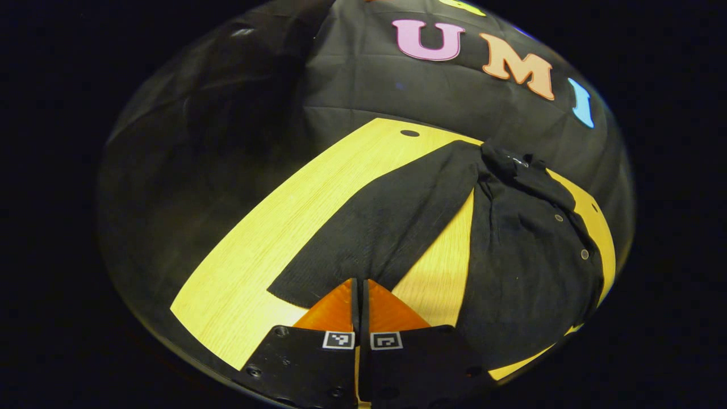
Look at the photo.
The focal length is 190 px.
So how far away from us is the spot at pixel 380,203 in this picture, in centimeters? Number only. 19.6
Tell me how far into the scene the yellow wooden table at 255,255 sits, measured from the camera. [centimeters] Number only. 14.0
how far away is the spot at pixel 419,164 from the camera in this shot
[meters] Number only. 0.265
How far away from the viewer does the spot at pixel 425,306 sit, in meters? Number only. 0.114
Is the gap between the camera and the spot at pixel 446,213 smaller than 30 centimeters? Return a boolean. True
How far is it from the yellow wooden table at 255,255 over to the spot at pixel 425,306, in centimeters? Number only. 15.5
